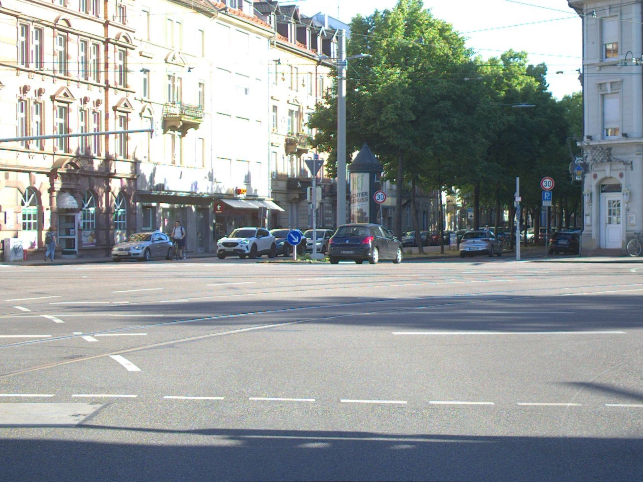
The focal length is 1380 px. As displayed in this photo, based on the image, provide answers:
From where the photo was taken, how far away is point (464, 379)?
12.5 meters

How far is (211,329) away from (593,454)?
9336mm

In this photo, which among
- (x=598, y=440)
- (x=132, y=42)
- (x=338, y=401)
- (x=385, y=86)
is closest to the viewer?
(x=598, y=440)

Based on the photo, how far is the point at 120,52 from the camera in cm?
7370

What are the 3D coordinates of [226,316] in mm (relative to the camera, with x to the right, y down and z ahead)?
(-1344, 1064, 19622)

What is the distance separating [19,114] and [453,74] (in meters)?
21.6

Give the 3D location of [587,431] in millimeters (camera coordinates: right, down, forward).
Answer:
(1870, 1332, 9666)

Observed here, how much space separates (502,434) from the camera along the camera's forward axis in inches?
376

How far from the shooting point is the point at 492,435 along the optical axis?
958 cm

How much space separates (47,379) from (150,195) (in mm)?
65565

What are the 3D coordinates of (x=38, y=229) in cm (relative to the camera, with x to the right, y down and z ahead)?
(-1350, -56, 6583)

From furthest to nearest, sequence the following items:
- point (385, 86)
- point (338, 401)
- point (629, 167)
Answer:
point (385, 86) → point (629, 167) → point (338, 401)

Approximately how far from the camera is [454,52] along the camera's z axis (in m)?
68.4

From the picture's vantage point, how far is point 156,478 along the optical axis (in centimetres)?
782

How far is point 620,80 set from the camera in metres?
58.4

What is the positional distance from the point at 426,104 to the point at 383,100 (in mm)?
2934

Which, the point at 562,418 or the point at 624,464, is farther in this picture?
the point at 562,418

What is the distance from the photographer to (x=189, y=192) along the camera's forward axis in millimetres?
79764

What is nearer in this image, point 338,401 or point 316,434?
point 316,434

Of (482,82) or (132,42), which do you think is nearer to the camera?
(482,82)

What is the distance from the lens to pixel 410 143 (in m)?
69.5

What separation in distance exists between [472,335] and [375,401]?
603 cm

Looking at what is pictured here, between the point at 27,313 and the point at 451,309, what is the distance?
630 centimetres
